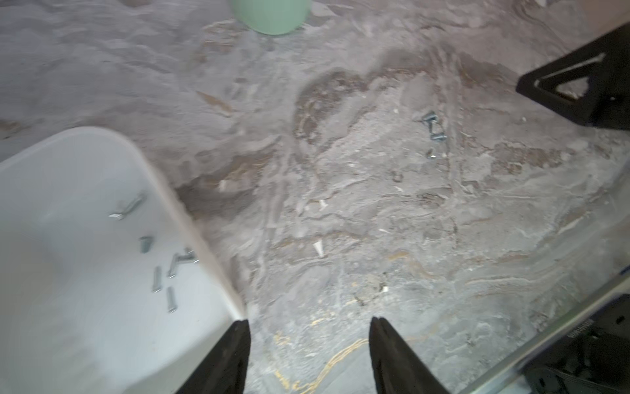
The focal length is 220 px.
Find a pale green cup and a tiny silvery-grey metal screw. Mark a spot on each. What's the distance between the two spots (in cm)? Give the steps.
Pale green cup: at (272, 17), depth ≈ 25.3 cm
Tiny silvery-grey metal screw: at (169, 289), depth ≈ 23.1 cm
Offset across the image ≈ 30.2 cm
Depth offset = 25.3 - 23.1 = 2.2 cm
Total distance = √(offset across the image² + depth offset²) = √(30.2² + 2.2²) = 30.3 cm
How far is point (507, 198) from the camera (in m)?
0.295
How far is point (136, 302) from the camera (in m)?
0.226
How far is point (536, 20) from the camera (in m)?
0.330
